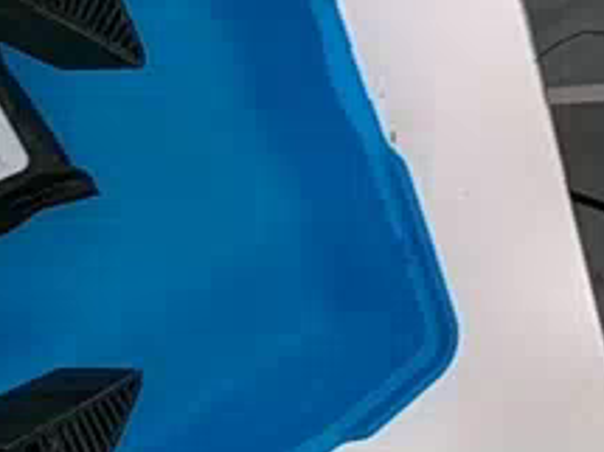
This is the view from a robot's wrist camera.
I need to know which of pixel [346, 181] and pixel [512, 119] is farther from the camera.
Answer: That's pixel [512, 119].
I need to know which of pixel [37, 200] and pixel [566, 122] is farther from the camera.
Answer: That's pixel [566, 122].
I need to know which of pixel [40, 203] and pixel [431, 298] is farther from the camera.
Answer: That's pixel [431, 298].
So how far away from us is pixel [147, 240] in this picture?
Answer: Somewhere near 31.3 cm.
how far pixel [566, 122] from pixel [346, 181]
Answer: That's roughly 143.5 cm.
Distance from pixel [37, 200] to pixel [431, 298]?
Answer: About 19.3 cm.
